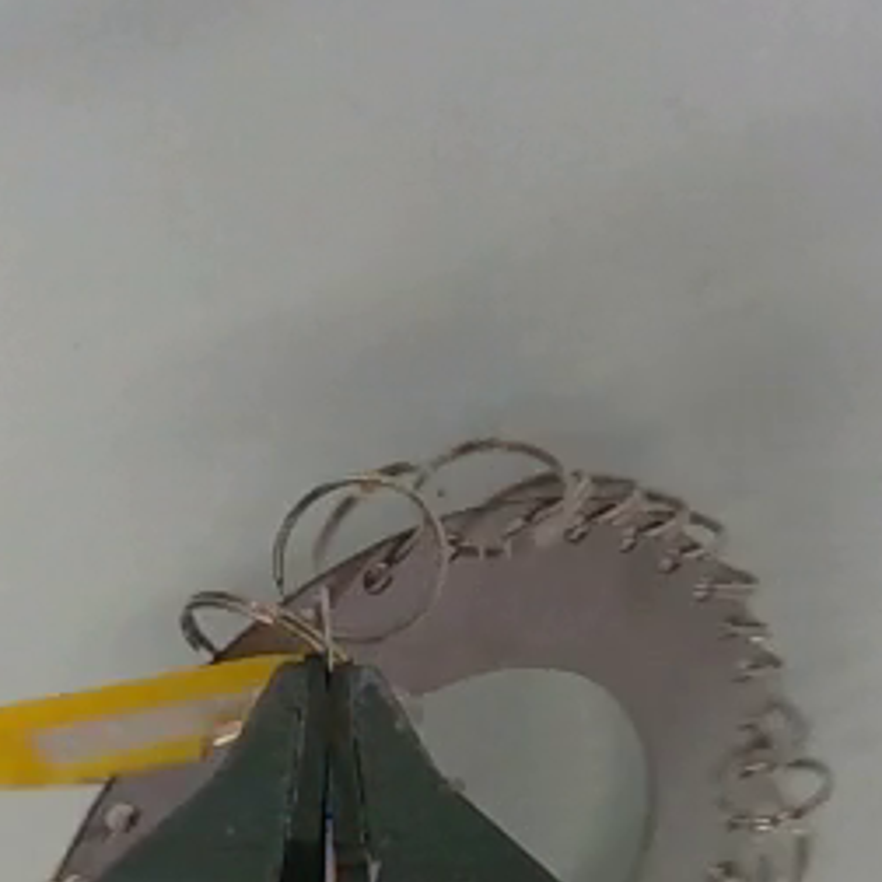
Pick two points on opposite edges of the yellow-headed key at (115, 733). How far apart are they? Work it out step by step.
True span ~ 1.6 cm
Opposite edges: (106, 687), (124, 776)
Span in pixels = sqrt((124 - 106)**2 + (776 - 687)**2) = 91 px
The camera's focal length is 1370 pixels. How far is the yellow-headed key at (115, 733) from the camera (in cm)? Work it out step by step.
Depth = focal length * true span / span in pixels = 1370 * 1.6 / 91 = 24.1 cm
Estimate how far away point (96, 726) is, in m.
0.240
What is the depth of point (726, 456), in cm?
26.9
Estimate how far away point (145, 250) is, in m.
0.261
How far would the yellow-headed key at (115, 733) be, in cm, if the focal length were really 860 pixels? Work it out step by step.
Depth = focal length * true span / span in pixels = 860 * 1.6 / 91 = 15.1 cm
